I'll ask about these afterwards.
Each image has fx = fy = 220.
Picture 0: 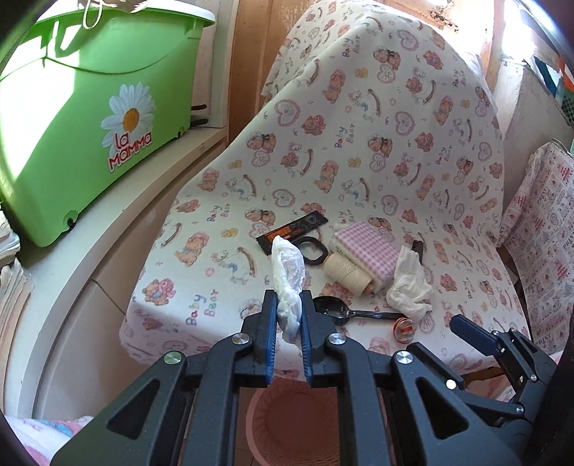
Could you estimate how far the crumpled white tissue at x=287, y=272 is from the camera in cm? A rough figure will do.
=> ~12 cm
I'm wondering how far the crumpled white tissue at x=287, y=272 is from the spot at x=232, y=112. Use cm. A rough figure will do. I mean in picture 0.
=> ~61 cm
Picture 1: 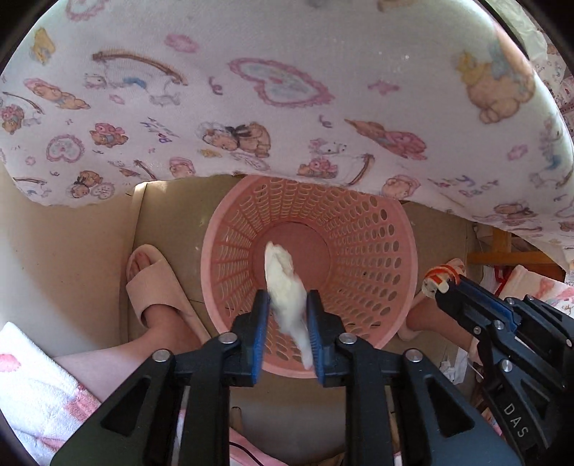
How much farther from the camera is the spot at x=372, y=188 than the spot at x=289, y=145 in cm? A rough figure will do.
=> ~3 cm
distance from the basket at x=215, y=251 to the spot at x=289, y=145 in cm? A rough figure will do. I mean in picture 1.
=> ~15 cm
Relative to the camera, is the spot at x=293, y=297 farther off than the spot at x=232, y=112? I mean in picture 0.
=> No
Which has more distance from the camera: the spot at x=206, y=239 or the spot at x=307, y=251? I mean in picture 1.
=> The spot at x=307, y=251
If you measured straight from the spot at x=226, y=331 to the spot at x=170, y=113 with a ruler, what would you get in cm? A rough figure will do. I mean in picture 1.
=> ~19 cm
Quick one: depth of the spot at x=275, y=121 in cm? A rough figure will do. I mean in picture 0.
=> ~24 cm
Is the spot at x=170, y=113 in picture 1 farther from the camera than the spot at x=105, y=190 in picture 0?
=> No
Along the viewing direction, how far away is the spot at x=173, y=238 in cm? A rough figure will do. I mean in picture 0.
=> ~22 cm
